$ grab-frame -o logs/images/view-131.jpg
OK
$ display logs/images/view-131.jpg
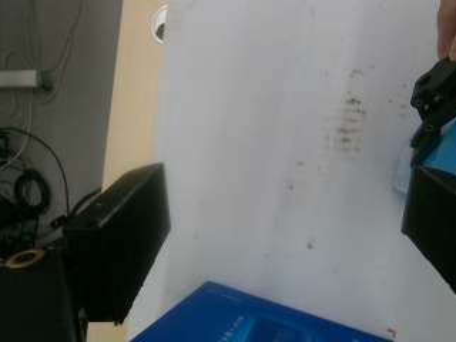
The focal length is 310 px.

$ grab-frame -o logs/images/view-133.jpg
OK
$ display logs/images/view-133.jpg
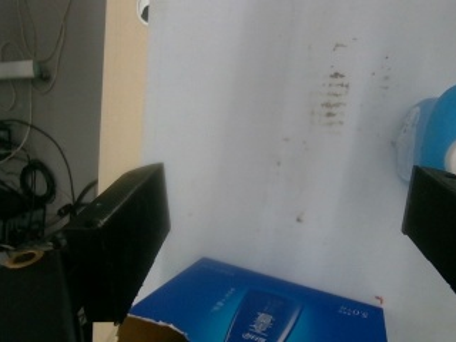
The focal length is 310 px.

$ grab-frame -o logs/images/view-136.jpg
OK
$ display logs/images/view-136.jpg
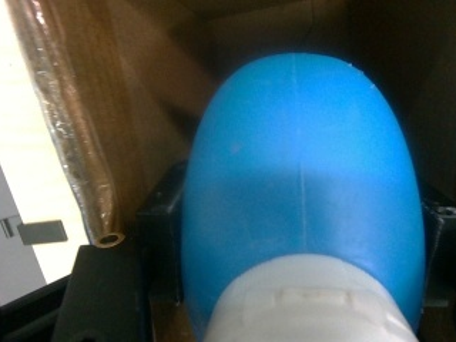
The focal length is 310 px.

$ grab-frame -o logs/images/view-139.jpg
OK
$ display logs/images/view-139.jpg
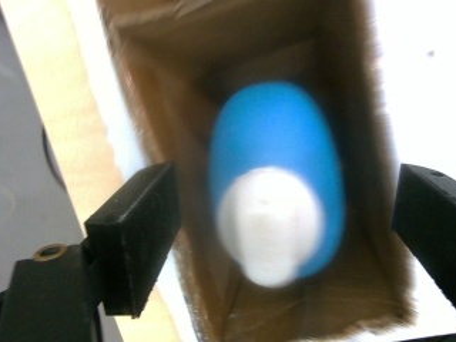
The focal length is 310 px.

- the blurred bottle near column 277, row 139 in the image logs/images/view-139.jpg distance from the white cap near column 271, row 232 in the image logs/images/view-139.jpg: 3.7 centimetres.
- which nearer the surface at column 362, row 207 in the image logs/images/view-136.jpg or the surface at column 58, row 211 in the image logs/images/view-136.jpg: The surface at column 362, row 207 in the image logs/images/view-136.jpg.
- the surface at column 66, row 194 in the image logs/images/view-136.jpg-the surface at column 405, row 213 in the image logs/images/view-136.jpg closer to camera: The surface at column 405, row 213 in the image logs/images/view-136.jpg.
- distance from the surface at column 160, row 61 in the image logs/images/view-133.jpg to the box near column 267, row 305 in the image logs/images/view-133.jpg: 34.3 centimetres.
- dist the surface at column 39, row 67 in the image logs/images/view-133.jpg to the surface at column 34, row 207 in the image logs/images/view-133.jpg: 62.7 centimetres.
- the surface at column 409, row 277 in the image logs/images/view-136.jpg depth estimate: 6.6 centimetres.
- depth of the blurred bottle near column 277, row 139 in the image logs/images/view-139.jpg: 12.3 centimetres.
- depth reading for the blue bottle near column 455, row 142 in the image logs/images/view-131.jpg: 17.6 centimetres.
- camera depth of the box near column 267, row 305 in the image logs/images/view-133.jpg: 33.7 centimetres.
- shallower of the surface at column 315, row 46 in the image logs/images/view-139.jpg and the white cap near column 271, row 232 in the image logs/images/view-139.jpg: The white cap near column 271, row 232 in the image logs/images/view-139.jpg.
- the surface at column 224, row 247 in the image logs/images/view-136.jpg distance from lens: 6.9 centimetres.
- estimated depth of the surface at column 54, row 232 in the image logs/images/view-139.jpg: 117.6 centimetres.
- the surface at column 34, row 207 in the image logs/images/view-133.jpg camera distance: 150.5 centimetres.
